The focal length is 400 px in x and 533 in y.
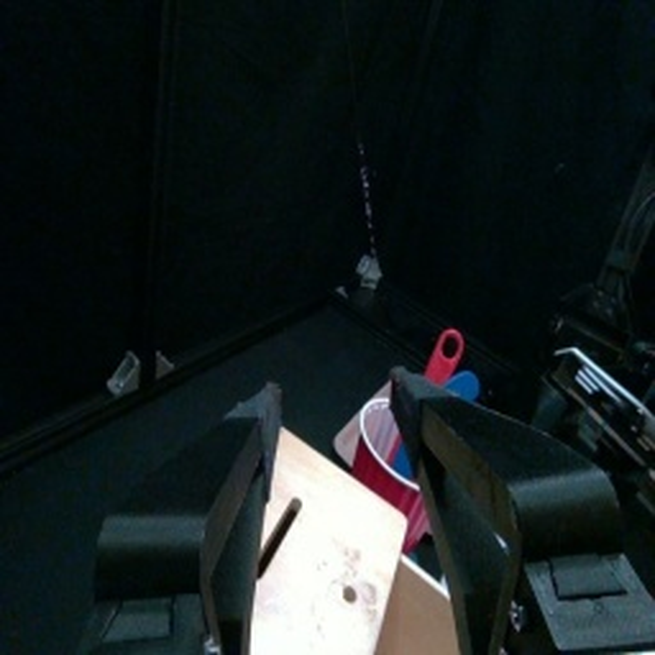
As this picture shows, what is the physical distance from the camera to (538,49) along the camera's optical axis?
751mm

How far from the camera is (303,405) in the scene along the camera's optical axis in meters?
0.56

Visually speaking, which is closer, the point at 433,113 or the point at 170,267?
the point at 170,267

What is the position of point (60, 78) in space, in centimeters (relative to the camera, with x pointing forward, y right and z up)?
(32.1, -21.7, 15.3)

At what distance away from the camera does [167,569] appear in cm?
6.0

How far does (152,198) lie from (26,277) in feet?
0.41

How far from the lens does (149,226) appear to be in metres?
0.42

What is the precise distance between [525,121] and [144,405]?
0.78 meters

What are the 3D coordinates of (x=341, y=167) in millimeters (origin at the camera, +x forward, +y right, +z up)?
(727, 26, 220)

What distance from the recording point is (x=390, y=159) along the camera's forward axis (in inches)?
34.54

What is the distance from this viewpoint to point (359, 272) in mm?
932

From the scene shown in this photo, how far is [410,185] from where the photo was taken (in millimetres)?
910

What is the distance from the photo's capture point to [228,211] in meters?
0.53

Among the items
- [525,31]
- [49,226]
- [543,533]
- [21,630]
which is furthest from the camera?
[525,31]

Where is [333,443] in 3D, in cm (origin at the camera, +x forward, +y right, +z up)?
(52.1, 0.8, -11.2)

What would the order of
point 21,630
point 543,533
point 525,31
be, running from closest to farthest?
point 543,533
point 21,630
point 525,31

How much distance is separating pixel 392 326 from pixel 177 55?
21.77 inches

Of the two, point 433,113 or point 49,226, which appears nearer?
point 49,226

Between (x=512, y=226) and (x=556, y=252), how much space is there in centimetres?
9.2

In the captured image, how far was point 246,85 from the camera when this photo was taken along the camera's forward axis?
485 millimetres

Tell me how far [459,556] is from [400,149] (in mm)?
871

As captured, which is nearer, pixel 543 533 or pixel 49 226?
pixel 543 533

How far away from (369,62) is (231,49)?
318 millimetres
